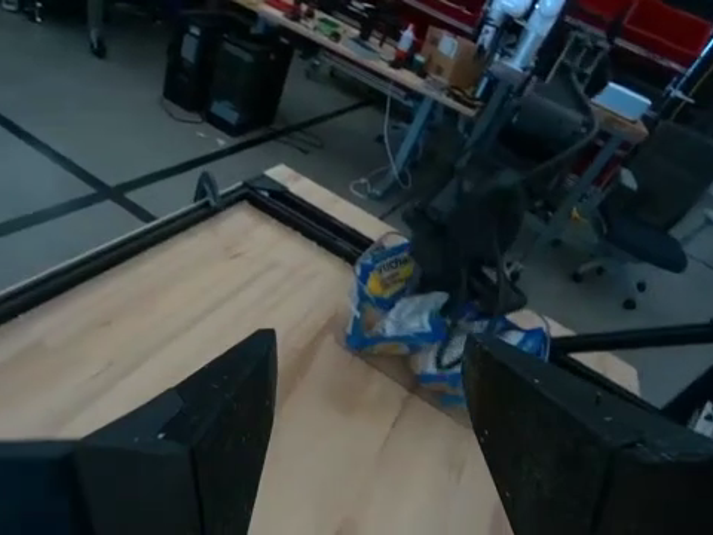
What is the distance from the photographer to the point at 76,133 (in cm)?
248.8

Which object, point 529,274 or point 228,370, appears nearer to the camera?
point 228,370

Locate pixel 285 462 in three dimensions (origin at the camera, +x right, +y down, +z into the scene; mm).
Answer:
(-70, 193, 469)

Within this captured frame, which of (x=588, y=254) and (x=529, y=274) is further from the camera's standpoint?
(x=588, y=254)

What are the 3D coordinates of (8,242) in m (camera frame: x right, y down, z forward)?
(-1.317, -0.093, 1.742)

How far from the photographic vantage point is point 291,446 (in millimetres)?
487

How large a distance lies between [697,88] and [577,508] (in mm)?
5042

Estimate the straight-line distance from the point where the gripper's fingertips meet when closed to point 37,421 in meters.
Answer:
0.429

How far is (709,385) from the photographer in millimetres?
655

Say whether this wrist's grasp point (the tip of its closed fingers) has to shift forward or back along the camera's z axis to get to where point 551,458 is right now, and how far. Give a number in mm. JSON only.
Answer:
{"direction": "back", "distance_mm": 37}

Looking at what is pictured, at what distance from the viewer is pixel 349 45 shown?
9.527 feet

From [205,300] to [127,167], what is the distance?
2144mm

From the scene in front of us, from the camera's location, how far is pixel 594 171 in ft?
9.149

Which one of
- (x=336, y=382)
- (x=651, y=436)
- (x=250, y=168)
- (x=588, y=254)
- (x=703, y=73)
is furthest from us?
(x=703, y=73)

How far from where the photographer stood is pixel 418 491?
19.77 inches

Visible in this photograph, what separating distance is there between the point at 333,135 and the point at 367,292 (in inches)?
132.00

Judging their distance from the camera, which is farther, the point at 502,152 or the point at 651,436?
the point at 502,152

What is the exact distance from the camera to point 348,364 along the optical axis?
0.607 meters

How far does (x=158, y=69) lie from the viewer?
139.50 inches

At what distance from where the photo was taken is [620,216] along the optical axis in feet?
10.484

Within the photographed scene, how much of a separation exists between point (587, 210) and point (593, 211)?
57 millimetres

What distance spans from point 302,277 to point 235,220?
0.151 m

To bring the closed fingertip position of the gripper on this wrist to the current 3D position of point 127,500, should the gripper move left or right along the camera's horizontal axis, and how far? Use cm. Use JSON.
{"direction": "left", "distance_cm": 2.6}

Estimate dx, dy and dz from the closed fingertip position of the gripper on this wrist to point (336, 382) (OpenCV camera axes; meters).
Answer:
(-0.029, 0.118, 0.467)

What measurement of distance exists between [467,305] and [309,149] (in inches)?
119.62

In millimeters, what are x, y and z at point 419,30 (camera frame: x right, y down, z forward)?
(412, -1560, 3192)

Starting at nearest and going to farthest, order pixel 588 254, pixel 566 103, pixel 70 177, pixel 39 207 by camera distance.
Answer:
pixel 566 103 < pixel 39 207 < pixel 70 177 < pixel 588 254
